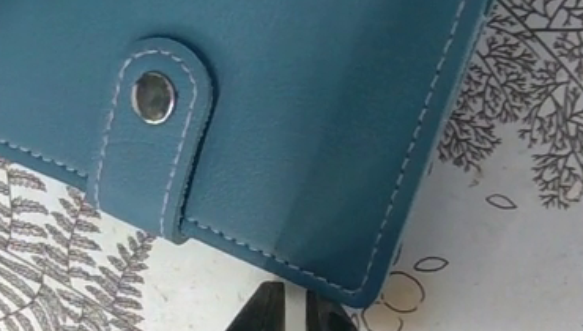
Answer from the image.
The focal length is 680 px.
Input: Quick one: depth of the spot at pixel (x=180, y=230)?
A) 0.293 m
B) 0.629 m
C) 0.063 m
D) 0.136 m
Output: D)
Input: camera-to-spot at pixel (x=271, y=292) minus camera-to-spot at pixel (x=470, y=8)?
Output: 0.023 m
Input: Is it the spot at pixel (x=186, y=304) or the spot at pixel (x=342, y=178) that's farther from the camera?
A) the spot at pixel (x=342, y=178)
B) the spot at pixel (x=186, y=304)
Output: B)
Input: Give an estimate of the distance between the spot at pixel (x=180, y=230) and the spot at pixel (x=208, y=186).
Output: 0.011 m
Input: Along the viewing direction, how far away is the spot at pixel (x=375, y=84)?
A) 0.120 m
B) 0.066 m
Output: A)
